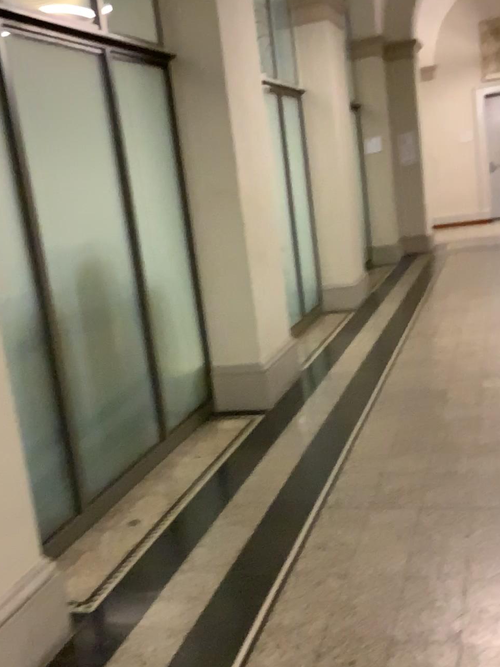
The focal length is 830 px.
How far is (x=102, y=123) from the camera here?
4096 millimetres

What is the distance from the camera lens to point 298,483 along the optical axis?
391 cm

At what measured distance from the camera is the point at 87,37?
397 cm

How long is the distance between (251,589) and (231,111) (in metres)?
3.05

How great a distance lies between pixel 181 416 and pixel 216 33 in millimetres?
2259

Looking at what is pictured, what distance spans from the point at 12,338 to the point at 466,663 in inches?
78.2

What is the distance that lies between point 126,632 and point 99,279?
70.2 inches

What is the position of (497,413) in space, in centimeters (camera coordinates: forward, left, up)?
(456, -134, -43)

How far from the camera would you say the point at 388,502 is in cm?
356

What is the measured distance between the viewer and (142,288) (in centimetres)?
442

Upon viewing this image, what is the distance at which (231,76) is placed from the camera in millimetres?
5013

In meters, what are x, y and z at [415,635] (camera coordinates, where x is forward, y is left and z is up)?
(2.52, -0.50, -0.91)

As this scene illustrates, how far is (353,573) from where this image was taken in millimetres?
2972

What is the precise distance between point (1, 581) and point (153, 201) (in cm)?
262

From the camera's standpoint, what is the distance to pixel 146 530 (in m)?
3.57

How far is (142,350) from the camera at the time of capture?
439 centimetres

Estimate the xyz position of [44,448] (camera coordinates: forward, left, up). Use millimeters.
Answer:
(3365, 841, -469)
